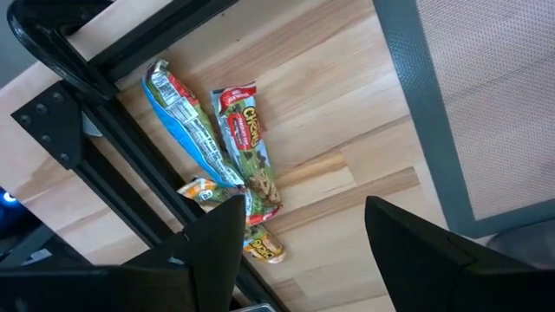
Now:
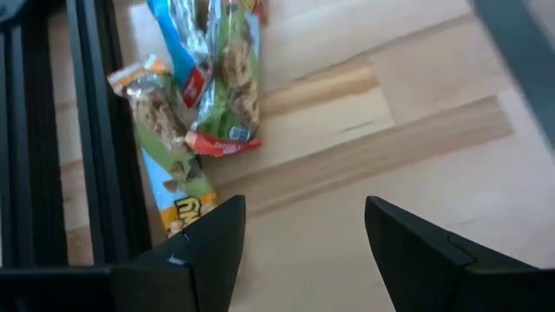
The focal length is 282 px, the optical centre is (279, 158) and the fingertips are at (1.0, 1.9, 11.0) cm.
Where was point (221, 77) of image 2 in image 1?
[253, 189]
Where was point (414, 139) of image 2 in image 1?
[367, 191]
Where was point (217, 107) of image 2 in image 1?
[256, 205]
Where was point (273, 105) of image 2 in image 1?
[283, 182]
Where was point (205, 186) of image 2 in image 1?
[261, 234]
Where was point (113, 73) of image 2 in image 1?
[179, 188]
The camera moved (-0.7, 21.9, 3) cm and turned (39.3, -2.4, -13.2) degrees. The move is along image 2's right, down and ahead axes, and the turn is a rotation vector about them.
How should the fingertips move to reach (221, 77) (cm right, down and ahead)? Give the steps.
Match in image 1: (253, 189)
Lens distortion: small
With the camera's turn undone = (253, 189) rotated by (-39.3, 2.4, 13.2) degrees = (219, 432)
Parallax in y = 432 - 77 = 355 px
Pixels from centre = 432 - 158 = 274 px
Depth = (focal length · move down - pixels from centre · move ahead) / parallax = (282 · 21.9 - 274 · 3) / 355 = (6175.8 - 822) / 355 = 5353.8 / 355 = 15.1 cm
Right of the camera = (x - centre x) · depth / focal length = (221 - 279) · 15.1 / 282 = -3.1 cm
Down from the camera = (y - centre y) · depth / focal length = (77 - 158) · 15.1 / 282 = -4.3 cm
From the fingertips = (right, down, depth) - fingertips = (-3.1, -4.3, 15.1) - (1.0, 1.9, 11.0) = (-4.1, -6.2, 4.1) cm
Between the fingers? no
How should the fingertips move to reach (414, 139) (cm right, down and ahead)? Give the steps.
Match in image 1: (367, 191)
Lens distortion: small
With the camera's turn undone = (367, 191) rotated by (-39.3, 2.4, 13.2) degrees = (381, 489)
Parallax in y = 489 - 139 = 350 px
Pixels from centre = 489 - 158 = 331 px
Depth = (focal length · move down - pixels from centre · move ahead) / parallax = (282 · 21.9 - 331 · 3) / 350 = (6175.8 - 993) / 350 = 5182.8 / 350 = 14.8 cm
Right of the camera = (x - centre x) · depth / focal length = (414 - 279) · 14.8 / 282 = 7.1 cm
Down from the camera = (y - centre y) · depth / focal length = (139 - 158) · 14.8 / 282 = -1.0 cm
From the fingertips = (right, down, depth) - fingertips = (7.1, -1.0, 14.8) - (1.0, 1.9, 11.0) = (6.1, -2.9, 3.8) cm
Between the fingers? no
